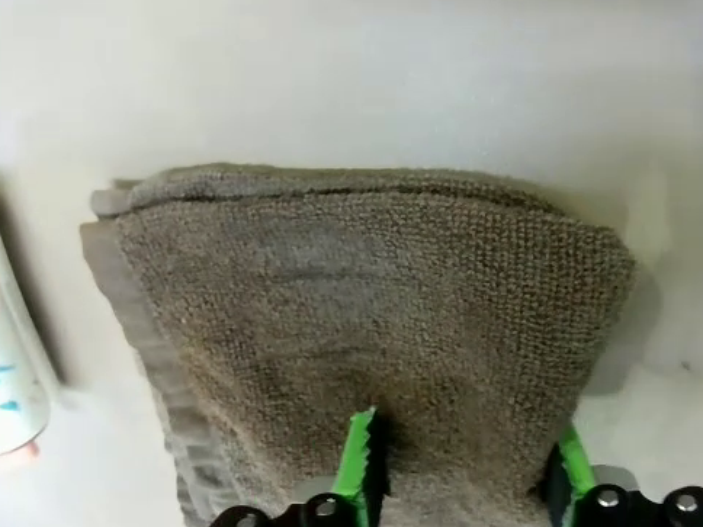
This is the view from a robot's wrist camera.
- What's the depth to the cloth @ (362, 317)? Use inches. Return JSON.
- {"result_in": 5.5}
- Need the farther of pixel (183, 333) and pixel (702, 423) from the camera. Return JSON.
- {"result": "pixel (183, 333)"}
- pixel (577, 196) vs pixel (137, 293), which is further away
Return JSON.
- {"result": "pixel (137, 293)"}
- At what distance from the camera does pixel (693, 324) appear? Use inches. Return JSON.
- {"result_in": 4.5}
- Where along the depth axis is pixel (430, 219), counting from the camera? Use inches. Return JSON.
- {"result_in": 4.7}
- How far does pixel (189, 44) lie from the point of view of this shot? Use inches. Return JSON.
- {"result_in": 5.3}
